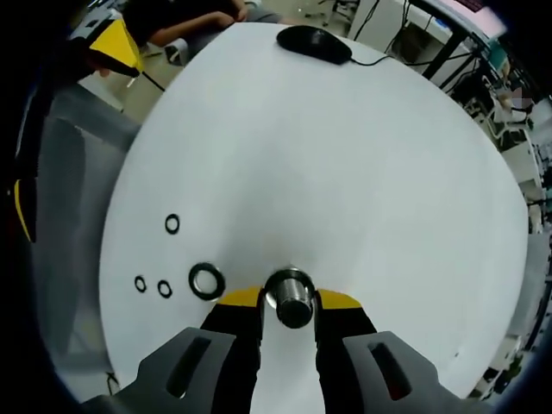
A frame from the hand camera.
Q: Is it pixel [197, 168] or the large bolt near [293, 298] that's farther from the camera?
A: Pixel [197, 168].
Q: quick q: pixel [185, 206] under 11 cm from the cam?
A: No.
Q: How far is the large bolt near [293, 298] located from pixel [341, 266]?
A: Roughly 8.2 cm.
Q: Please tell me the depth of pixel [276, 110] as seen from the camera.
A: Roughly 17.0 cm.
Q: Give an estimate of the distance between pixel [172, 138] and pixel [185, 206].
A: Roughly 8.3 cm.
